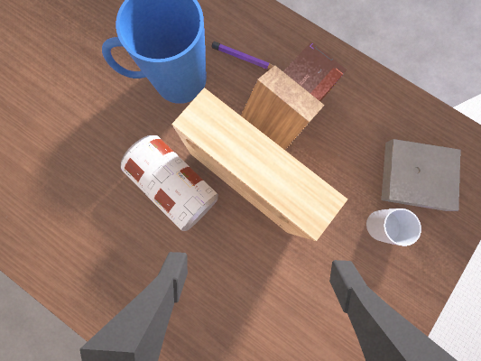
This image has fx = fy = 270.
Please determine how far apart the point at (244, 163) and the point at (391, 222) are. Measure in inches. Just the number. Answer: 9.8
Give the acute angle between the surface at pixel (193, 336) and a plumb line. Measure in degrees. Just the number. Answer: 90
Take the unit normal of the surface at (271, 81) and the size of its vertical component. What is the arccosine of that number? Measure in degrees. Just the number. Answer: 22
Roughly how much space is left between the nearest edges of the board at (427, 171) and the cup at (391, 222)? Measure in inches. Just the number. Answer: 0.5
